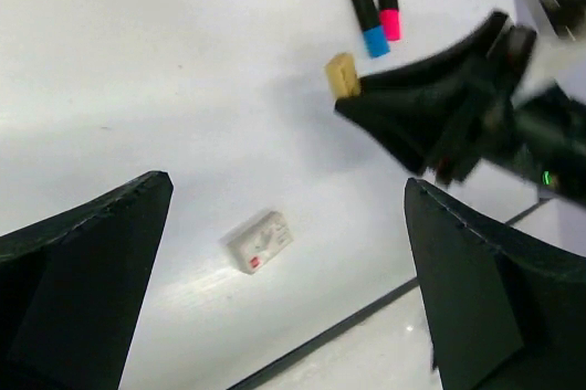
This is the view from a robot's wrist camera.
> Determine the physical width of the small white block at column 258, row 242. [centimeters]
I'd say 4.0 centimetres.
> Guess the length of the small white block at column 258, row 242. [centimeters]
About 6.1 centimetres, I think.
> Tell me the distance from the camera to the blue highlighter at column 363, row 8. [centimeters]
The blue highlighter at column 363, row 8 sits about 47.2 centimetres away.
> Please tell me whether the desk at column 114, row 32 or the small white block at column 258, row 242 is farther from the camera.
That's the small white block.
